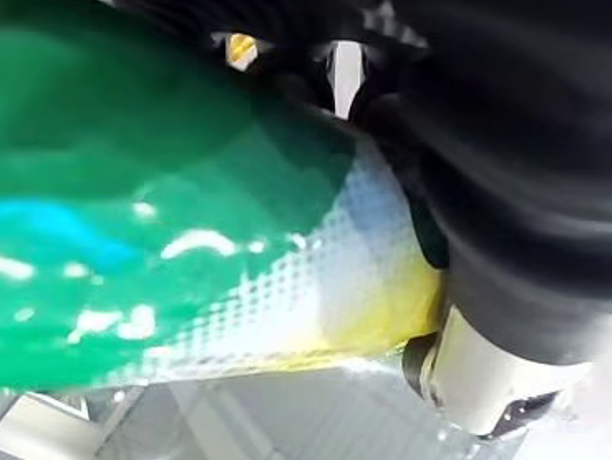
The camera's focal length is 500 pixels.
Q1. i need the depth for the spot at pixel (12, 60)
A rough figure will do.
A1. 5 cm

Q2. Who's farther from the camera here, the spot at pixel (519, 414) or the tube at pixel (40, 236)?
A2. the spot at pixel (519, 414)

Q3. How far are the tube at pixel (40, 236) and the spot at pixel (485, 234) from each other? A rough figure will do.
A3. 5 cm

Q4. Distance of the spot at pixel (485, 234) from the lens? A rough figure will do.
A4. 6 cm

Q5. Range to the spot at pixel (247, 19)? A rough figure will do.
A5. 8 cm

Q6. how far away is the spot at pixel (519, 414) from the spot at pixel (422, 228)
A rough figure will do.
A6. 5 cm

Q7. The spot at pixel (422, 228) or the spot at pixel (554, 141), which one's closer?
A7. the spot at pixel (554, 141)

